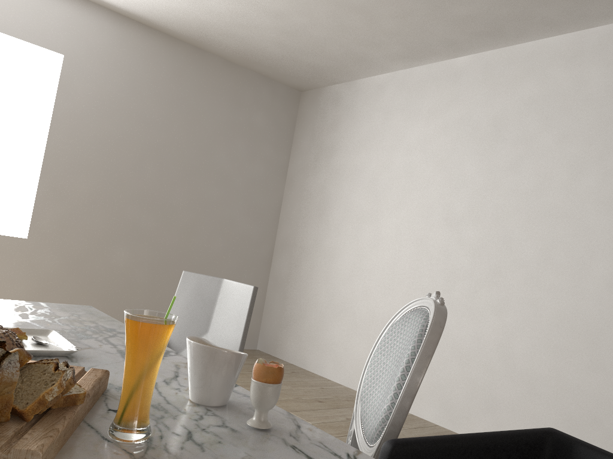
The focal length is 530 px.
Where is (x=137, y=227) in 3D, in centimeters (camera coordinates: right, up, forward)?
(-126, 2, 398)

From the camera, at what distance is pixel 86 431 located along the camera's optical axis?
2.29ft

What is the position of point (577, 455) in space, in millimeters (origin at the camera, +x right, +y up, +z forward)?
(528, -440, 1033)

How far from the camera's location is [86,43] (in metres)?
3.67

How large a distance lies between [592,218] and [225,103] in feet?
9.45

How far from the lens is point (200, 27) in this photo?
380cm

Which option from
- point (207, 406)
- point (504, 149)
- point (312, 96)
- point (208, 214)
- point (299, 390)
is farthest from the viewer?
point (312, 96)

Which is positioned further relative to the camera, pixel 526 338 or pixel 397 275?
pixel 397 275

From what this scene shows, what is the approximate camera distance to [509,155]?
10.4ft

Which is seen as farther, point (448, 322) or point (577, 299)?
point (448, 322)

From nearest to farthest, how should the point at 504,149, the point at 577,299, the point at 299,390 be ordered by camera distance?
the point at 577,299 → the point at 504,149 → the point at 299,390

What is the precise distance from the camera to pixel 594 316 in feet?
8.72

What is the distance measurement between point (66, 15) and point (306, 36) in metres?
1.62

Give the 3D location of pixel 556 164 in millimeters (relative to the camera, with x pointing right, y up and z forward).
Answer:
(1384, 360, 2939)

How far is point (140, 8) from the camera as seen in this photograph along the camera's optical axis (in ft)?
12.0

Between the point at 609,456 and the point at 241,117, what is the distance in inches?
155

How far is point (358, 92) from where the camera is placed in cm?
429

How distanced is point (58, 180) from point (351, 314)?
2.26 meters

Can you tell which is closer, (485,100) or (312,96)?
(485,100)

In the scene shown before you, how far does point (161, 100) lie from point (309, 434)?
363 cm

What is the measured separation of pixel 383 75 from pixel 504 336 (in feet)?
7.12

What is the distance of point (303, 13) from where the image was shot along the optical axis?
131 inches

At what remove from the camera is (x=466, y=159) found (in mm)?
3391
